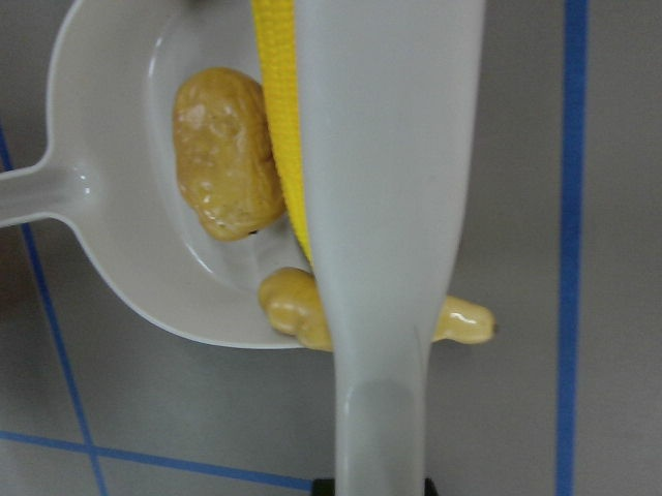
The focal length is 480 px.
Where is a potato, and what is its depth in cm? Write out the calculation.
Location: (229, 181)
Edges: (206, 69), (240, 238)
Size in pixels = sqrt((240 - 206)^2 + (238 - 69)^2) = 172 px
Physical size ≈ 8.8 cm
Depth = focal length * physical size / size in pixels = 480 * 8.8 / 172 = 24.6 cm
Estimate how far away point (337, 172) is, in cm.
10.4
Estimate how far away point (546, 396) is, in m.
0.273
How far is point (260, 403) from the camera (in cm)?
34.8
